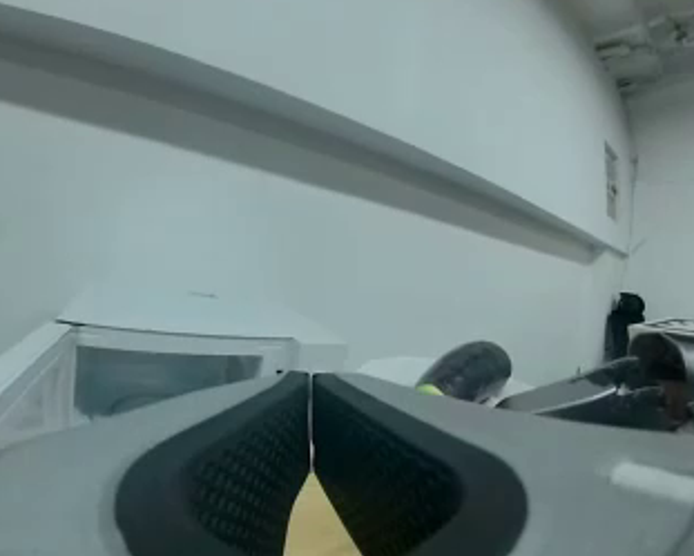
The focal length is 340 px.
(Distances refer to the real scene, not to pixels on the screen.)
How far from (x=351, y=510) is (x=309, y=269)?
32.84 inches

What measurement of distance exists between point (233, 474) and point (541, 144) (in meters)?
1.731

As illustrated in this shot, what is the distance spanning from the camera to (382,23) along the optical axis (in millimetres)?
792

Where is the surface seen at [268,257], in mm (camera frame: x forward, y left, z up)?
(848, 200, 49)

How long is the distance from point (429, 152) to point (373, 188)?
202 millimetres

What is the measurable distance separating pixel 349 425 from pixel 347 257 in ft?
2.948

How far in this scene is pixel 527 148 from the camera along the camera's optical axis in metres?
1.303

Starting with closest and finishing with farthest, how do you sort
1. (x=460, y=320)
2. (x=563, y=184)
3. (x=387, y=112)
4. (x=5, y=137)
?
(x=5, y=137), (x=387, y=112), (x=460, y=320), (x=563, y=184)

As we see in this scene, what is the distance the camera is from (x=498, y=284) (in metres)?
1.491

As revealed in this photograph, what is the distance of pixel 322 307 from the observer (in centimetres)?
96.2

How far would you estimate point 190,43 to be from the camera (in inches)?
20.46

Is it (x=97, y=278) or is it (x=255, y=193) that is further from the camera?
(x=255, y=193)

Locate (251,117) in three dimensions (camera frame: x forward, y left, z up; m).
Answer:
(0.766, 0.242, 0.406)

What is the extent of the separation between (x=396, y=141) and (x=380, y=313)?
1.749ft

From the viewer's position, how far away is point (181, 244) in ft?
2.354

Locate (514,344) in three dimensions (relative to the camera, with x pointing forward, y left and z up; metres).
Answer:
(1.644, -0.834, -0.351)

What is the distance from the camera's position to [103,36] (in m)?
0.441

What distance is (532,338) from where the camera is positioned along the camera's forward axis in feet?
5.783

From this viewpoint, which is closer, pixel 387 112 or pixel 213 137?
pixel 213 137

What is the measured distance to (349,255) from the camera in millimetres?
994

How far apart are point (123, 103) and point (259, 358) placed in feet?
2.055

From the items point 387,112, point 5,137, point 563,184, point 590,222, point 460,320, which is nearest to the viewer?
point 5,137

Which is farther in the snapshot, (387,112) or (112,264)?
(387,112)
